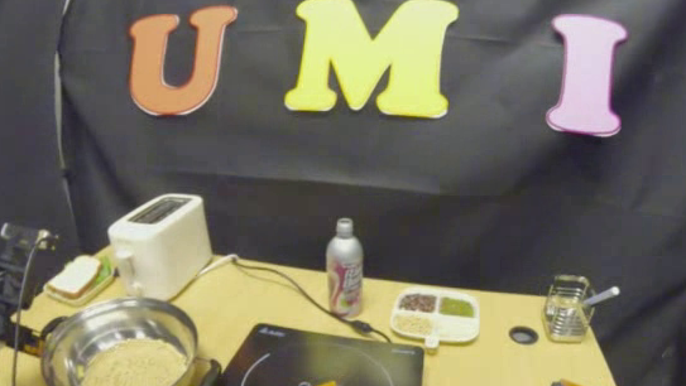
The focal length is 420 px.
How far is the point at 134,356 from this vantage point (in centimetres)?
54.0

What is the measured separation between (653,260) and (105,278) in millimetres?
1251

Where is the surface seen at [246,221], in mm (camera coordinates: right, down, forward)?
(-245, 75, 1011)

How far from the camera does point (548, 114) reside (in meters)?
0.747

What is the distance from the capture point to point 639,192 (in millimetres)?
702

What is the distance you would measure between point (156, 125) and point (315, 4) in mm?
527

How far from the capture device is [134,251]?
69.7cm

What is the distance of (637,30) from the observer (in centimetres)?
62.0

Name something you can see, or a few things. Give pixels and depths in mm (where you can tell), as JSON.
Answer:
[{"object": "little glass jar", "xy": [567, 308]}, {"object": "printed bottle", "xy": [345, 266], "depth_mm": 681}]

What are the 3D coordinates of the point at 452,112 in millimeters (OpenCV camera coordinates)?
(222, -195, 820)

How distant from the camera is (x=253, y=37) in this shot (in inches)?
34.92

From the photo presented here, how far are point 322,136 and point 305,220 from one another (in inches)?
8.87

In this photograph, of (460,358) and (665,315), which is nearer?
(460,358)

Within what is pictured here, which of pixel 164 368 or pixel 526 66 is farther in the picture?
pixel 526 66

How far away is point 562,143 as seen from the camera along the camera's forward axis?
75.1 cm

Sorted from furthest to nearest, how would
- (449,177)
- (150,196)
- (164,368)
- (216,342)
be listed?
(150,196) > (449,177) > (216,342) > (164,368)

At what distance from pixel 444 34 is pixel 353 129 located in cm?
30.5

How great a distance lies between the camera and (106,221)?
1.115 metres
